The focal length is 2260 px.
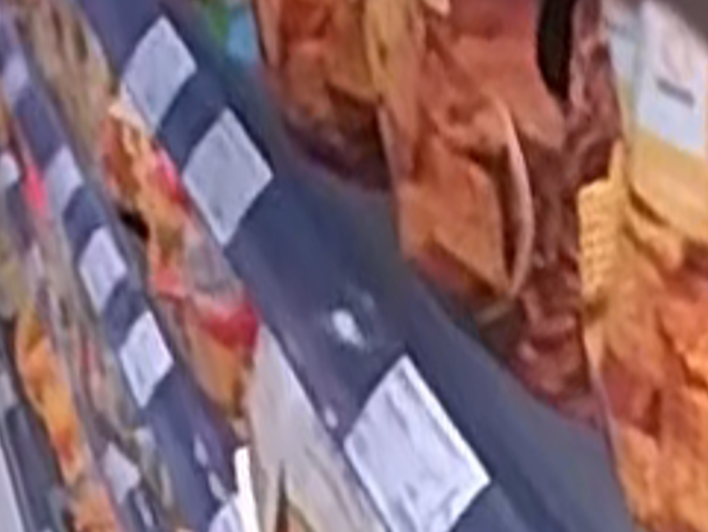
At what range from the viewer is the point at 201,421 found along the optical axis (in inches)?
57.64

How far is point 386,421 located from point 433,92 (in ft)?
0.420

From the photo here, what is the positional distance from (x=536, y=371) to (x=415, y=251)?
6.4 centimetres

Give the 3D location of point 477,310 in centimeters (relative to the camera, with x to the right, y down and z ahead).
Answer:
(4.1, 1.5, 75.7)

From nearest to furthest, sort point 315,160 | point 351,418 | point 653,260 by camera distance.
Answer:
point 653,260
point 351,418
point 315,160

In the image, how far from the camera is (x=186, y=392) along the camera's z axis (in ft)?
4.874

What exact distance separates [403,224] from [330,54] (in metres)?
0.167

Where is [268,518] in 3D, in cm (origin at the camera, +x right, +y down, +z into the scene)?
(-4.6, 13.6, 122.6)

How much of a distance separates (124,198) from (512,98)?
1003 millimetres

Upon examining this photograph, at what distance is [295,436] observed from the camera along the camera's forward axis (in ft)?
3.755

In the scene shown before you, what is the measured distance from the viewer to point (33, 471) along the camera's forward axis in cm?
292.0

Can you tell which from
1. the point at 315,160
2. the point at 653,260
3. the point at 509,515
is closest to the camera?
the point at 653,260

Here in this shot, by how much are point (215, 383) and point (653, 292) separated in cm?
86.9

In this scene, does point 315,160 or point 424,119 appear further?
point 315,160

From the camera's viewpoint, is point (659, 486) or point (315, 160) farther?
point (315, 160)

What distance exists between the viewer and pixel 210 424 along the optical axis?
56.67 inches

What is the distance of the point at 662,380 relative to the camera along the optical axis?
55.7cm

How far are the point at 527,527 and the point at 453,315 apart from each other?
99 mm

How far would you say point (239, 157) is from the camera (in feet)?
3.423

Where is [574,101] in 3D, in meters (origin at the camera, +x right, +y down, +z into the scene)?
(0.063, -0.047, 0.641)

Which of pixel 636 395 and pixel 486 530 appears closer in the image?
pixel 636 395

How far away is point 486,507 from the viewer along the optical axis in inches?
27.79

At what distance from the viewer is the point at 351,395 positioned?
821mm
